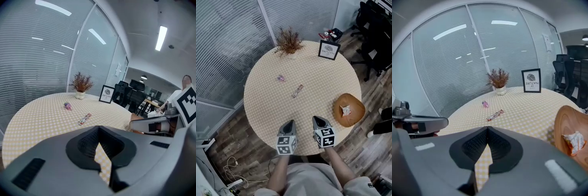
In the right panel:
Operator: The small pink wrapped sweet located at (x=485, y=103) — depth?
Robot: 49.1cm
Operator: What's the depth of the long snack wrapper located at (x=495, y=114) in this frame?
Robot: 36.5cm
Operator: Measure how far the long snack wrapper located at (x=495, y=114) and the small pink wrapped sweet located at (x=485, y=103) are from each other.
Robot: 15.6cm
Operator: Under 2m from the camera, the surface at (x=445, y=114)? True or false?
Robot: true
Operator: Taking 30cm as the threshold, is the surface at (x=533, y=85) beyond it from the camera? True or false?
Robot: true
